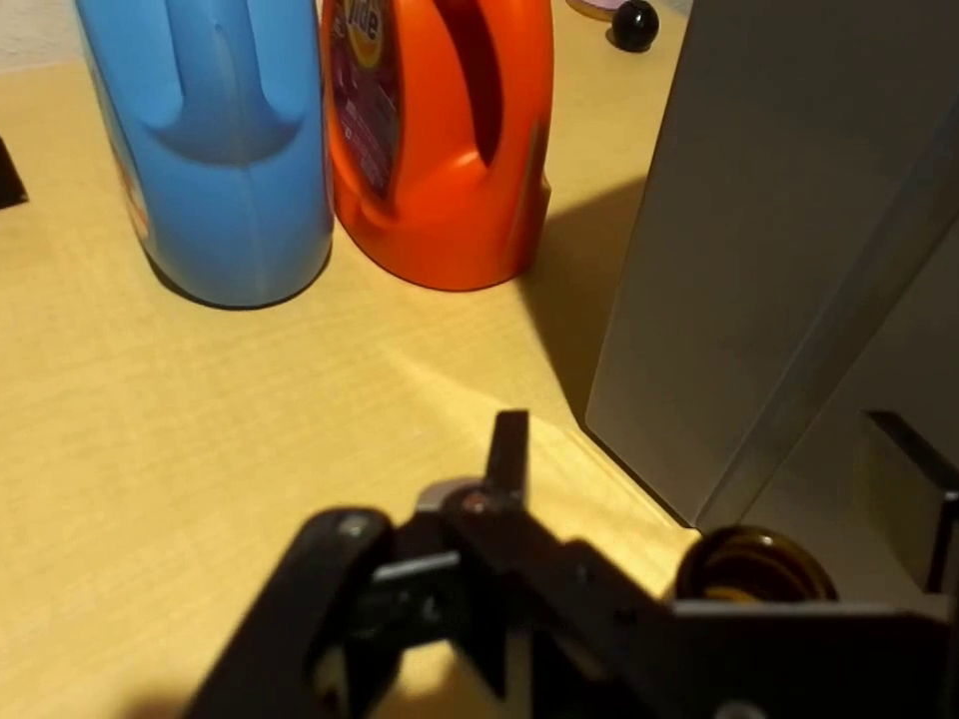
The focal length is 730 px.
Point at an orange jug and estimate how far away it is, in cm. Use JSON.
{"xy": [436, 63], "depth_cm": 39.5}
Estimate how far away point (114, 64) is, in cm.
33.0
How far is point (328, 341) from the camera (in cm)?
43.1
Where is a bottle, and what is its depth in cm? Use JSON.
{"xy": [205, 66], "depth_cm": 31.9}
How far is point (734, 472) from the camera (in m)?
0.34
